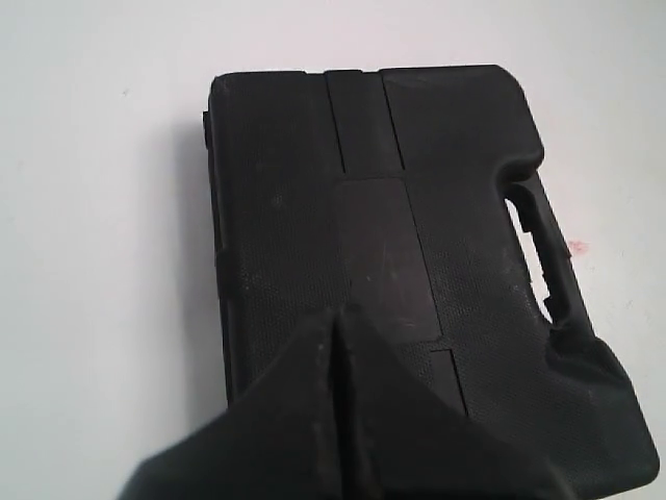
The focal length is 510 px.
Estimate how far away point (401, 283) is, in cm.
27.8
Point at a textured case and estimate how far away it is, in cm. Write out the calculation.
Location: (361, 184)
Endpoints: (222, 302), (572, 271)
Size in the image = √((572 − 222)² + (302 − 271)²) = 351 px
True size ≈ 21.2 cm
Depth = focal length × true size / size in the image = 510 × 21.2 / 351 = 30.8 cm
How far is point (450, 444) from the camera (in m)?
0.063
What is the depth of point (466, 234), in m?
0.297
